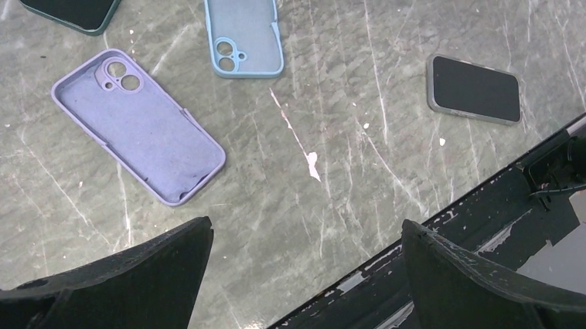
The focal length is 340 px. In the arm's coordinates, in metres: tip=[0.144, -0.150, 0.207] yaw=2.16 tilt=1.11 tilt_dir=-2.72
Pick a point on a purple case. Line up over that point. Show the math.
Purple case: pixel (146, 130)
Going straight down, the gripper lands at: (248, 240)
Offset right in the image ≈ -0.102 m
Offset up in the image ≈ 0.099 m
Image right, in the arm's axes = (cos(yaw), sin(yaw)) = (cos(2.16), sin(2.16)) = (-0.556, 0.831)
Image up, in the arm's axes = (-sin(yaw), cos(yaw)) = (-0.831, -0.556)
Move = offset right × image right + offset up × image up = -0.102 × (-0.556, 0.831) + 0.099 × (-0.831, -0.556) = (-0.026, -0.140) m
Target = tip + move = (0.144, -0.150) + (-0.026, -0.140) = (0.118, -0.290) m
Distance to move = √((-0.026)² + (-0.140)²) = 0.142 m
Already lined up (within 0.02 m)? 0.142 ≥ 0.02, so no
